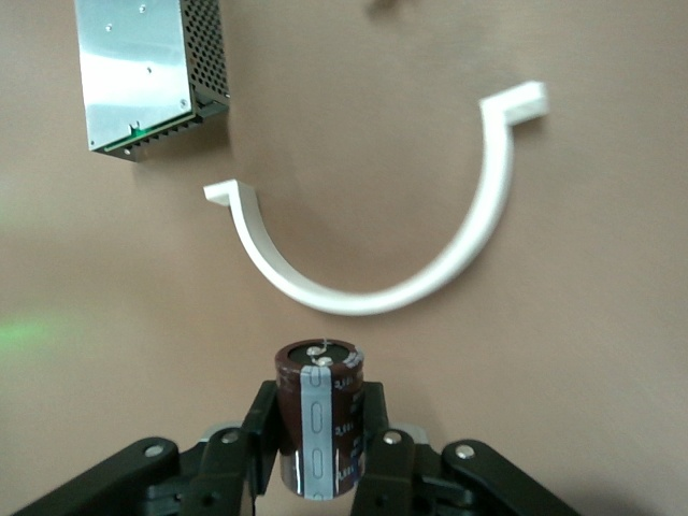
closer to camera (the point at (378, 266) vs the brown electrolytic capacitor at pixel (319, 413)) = The brown electrolytic capacitor at pixel (319, 413)
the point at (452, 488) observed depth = 104 mm
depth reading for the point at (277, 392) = 143 mm
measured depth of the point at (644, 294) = 188 mm
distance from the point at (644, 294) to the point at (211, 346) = 258 mm
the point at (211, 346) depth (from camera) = 293 mm
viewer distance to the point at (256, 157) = 275 mm
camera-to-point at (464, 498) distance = 102 mm
